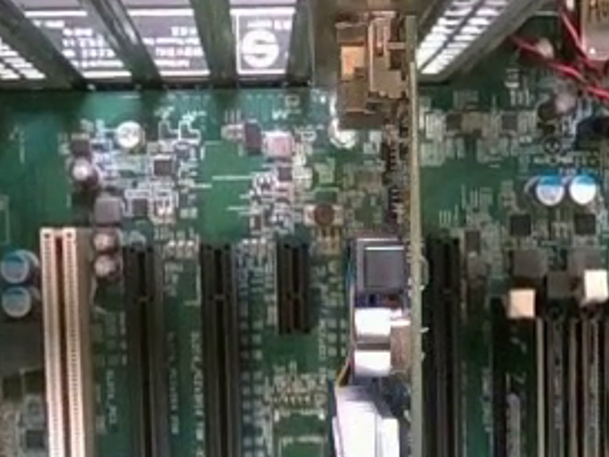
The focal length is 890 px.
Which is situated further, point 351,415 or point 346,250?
point 346,250

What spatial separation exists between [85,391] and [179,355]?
1.04 inches

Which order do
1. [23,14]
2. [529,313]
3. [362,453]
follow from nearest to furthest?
[362,453], [23,14], [529,313]

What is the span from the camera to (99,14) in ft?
0.58

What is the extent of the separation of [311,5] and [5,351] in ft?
0.41

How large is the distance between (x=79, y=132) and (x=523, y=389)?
0.462 ft

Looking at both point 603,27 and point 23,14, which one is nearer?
point 23,14

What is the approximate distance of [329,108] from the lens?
0.24m

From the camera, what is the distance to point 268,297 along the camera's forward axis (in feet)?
0.79

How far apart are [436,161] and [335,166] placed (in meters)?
0.03

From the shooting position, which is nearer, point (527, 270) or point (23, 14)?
point (23, 14)

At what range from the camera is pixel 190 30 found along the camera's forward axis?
191 mm

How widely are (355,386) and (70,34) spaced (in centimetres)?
9.7

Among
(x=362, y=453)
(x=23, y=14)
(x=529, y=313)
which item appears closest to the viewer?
(x=362, y=453)

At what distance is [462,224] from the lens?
0.803 ft

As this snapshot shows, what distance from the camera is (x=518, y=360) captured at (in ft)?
0.80

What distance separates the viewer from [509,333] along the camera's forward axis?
9.59 inches

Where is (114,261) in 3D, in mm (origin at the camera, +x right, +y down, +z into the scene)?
(-50, 9, 234)

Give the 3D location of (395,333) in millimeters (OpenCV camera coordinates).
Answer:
(16, 19, 158)

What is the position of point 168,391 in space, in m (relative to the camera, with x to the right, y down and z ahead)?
(-0.037, 0.045, 0.238)

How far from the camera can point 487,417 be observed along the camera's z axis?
0.24 m

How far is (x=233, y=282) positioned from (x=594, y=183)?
0.330ft

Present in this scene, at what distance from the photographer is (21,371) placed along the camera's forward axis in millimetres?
235
